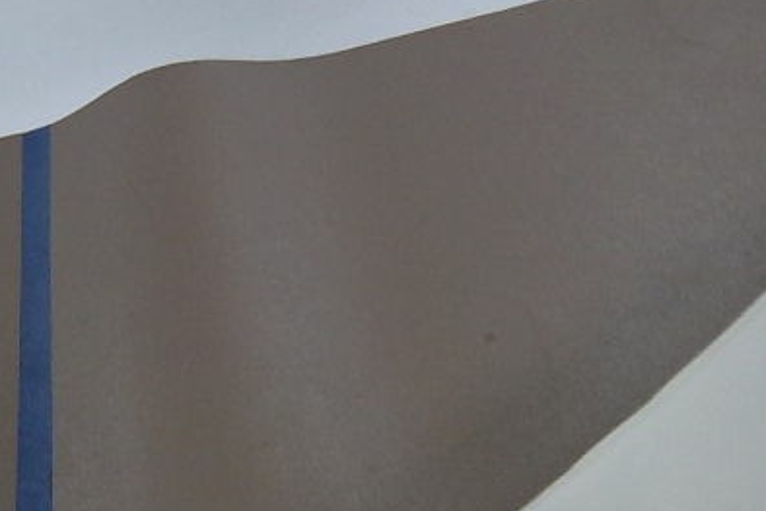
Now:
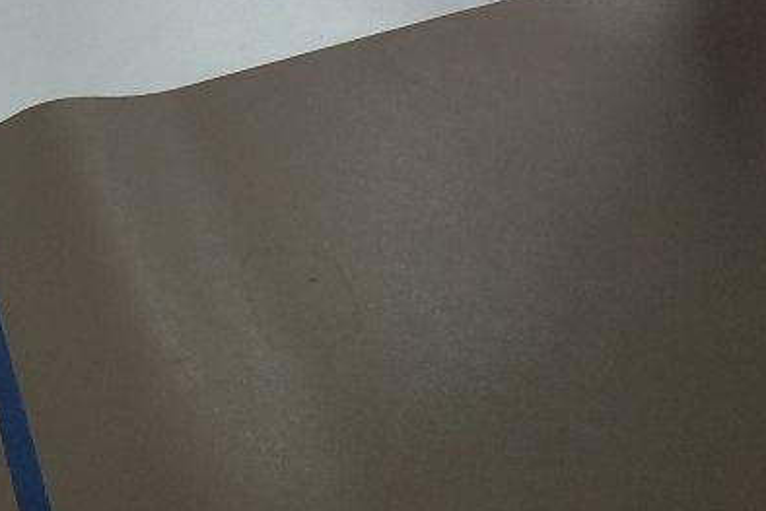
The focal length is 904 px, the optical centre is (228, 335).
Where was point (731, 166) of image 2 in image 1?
out of view
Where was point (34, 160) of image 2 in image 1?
[138, 138]
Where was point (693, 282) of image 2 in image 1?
out of view
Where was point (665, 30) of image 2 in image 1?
out of view
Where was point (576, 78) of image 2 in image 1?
out of view
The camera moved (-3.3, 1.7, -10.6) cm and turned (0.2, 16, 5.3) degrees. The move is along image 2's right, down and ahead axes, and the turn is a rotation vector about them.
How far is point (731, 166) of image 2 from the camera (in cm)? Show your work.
Match in image 1: out of view, so can't triangulate
Depth ≈ 36.8 cm
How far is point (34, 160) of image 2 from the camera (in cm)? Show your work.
Match in image 1: (138, 138)
Lens distortion: small
Corrected for the turn = (138, 138) rotated by (-0.2, -16, -5.3) degrees = (-151, 149)
Parallax in x = -151 − 34 = -185 px
Pixels from centre = -151 − 228 = -379 px
Depth = (focal length × move right − pixels from centre × move ahead) / parallax = (904 × (-3.3) − (-379) × (-10.6)) / (-185) = (-2983.2 − 4017.4) / (-185) = -7000.6 / (-185) = 37.8 cm
